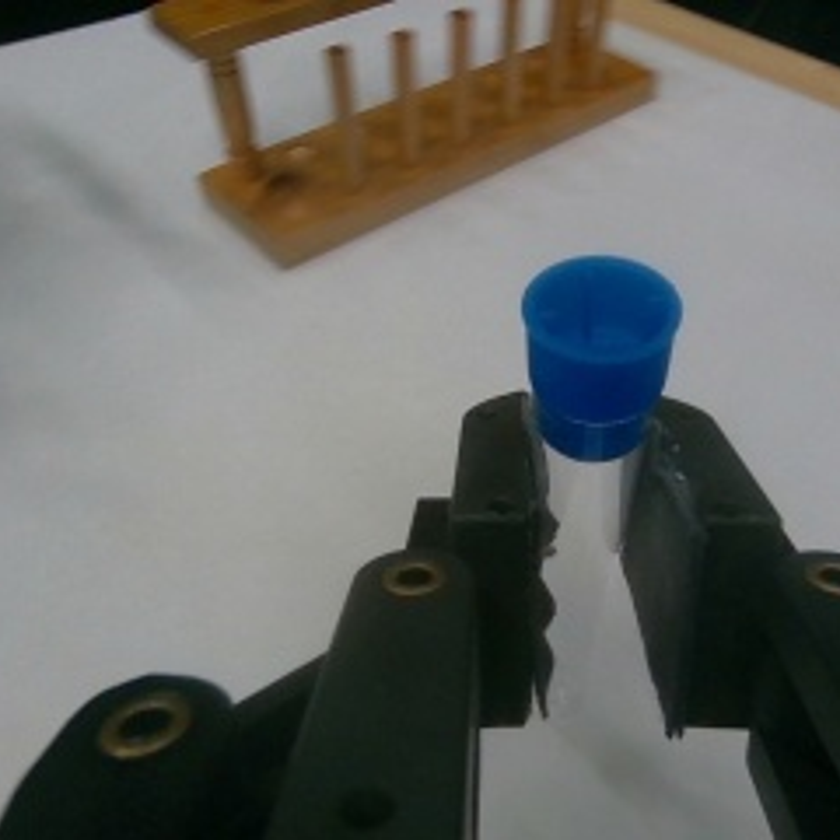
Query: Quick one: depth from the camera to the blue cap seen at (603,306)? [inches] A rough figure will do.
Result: 3 inches, roughly.
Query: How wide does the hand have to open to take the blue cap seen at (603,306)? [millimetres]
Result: Close to 13 millimetres.
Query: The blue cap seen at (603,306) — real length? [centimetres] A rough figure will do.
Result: 2 centimetres.
